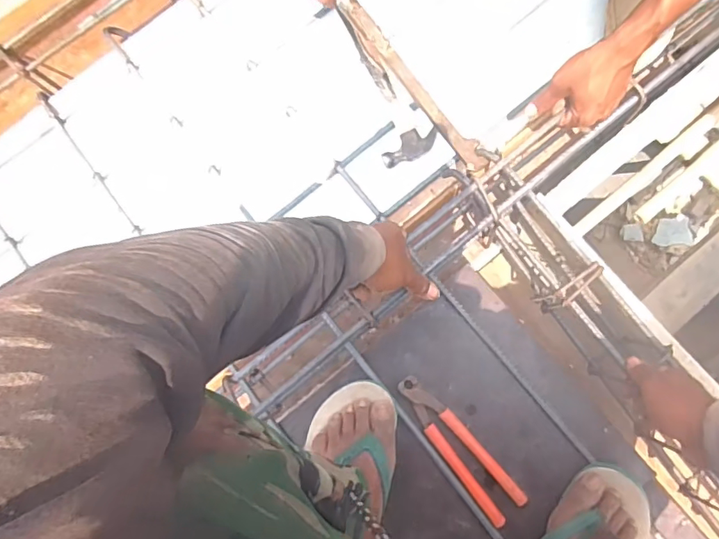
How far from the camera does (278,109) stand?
0.798m

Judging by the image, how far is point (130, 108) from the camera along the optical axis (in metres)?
0.846

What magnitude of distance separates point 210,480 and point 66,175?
72.4 cm

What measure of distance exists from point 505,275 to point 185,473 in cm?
63.4

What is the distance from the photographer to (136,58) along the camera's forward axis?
86.5 cm

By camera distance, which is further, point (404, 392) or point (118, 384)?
point (404, 392)

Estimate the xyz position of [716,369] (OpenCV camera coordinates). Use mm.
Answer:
(1312, 368, 1702)

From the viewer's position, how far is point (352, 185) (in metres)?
0.760

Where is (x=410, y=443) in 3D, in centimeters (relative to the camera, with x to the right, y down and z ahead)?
(7.2, 24.0, 68.8)

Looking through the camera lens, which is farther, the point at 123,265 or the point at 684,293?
the point at 684,293

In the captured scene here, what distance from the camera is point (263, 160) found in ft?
2.576

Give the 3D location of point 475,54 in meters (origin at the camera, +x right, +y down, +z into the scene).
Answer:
(0.181, -0.332, 0.760)

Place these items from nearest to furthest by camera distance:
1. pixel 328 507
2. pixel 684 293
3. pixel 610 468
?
pixel 328 507
pixel 610 468
pixel 684 293

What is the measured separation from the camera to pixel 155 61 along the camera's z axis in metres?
0.856

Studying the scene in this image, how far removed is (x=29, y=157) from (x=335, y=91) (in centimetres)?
49.9

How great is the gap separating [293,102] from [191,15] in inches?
9.28

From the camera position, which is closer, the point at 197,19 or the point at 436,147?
the point at 436,147

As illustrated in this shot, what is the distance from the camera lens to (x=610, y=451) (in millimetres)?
641

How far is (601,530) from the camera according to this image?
0.577 m

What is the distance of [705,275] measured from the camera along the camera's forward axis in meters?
1.649

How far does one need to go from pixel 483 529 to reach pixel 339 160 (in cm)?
55.5

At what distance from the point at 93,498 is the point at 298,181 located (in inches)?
24.53

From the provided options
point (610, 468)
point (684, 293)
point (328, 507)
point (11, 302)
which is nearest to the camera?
point (11, 302)
